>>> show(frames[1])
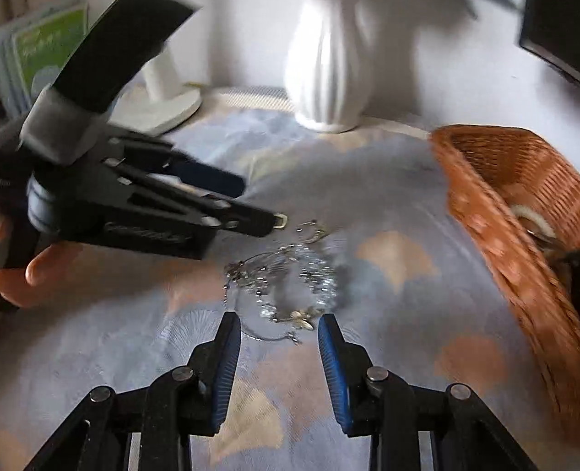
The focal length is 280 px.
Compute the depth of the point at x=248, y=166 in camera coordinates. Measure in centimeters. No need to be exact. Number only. 26
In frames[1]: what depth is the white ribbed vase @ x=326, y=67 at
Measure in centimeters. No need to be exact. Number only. 23
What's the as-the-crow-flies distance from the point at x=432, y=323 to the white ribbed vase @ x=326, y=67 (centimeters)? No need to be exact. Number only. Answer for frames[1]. 23
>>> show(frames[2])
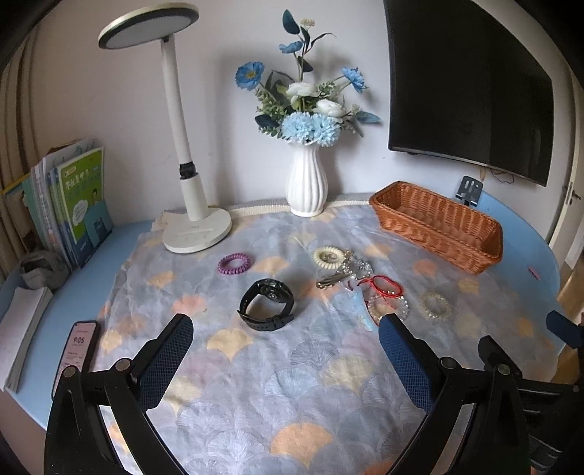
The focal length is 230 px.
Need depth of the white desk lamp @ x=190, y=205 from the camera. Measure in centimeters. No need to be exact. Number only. 45
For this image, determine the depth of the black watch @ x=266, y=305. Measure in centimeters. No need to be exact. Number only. 31
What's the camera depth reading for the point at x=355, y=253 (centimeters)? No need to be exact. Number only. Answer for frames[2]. 39
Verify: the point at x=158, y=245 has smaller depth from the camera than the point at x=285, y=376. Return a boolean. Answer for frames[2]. false
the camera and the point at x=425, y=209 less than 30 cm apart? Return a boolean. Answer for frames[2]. false
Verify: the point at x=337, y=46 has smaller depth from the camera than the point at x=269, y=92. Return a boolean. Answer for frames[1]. true
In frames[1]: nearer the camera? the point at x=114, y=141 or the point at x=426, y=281 point at x=114, y=141
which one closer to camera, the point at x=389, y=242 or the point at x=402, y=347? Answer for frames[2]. point at x=402, y=347
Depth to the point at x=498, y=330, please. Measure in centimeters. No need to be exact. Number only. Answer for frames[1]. 15
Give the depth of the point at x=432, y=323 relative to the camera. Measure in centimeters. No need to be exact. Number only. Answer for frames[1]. 15
